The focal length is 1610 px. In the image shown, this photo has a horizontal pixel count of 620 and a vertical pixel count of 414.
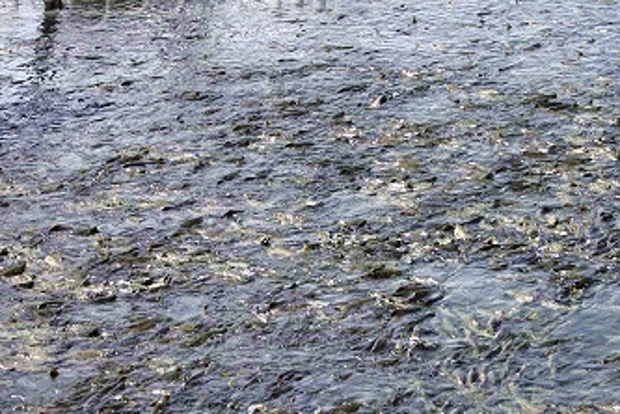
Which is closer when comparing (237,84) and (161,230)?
(161,230)

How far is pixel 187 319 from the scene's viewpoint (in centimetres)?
1596

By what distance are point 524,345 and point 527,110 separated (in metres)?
7.94

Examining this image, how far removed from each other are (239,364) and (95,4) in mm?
16857

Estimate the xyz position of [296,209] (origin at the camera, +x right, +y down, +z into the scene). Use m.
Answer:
(-0.15, 0.03, 19.00)

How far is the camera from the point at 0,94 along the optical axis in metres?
24.1

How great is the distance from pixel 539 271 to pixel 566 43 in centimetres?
1002

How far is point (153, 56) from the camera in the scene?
86.7 feet

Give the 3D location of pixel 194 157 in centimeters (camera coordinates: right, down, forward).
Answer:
(-151, -64, 2100)

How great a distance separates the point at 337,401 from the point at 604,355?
2.64 meters

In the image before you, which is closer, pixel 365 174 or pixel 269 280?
pixel 269 280

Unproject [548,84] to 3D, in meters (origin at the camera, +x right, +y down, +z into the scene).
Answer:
(3.52, -1.80, 23.94)

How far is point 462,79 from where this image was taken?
963 inches

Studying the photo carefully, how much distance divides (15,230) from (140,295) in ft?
8.39

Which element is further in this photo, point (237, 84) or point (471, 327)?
point (237, 84)

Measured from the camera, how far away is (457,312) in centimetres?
1601

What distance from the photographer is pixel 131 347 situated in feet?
50.3

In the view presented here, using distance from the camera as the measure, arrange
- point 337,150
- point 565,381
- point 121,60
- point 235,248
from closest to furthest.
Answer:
point 565,381 < point 235,248 < point 337,150 < point 121,60

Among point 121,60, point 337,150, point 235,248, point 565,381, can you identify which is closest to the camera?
point 565,381

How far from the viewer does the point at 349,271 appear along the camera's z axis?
56.0 ft

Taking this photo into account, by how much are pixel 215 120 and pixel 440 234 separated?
557cm

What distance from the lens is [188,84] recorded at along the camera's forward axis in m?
24.6

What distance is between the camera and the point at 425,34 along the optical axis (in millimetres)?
27362
